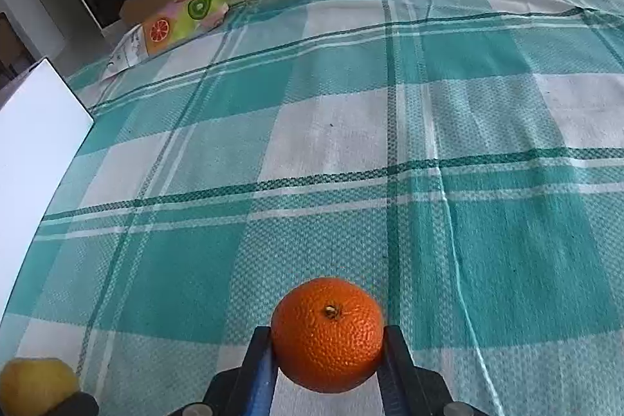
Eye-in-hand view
- grip width for the small orange at pixel [327, 333] (metres): 0.03
- viewer distance to the small orange at pixel [327, 333] (metres): 0.11
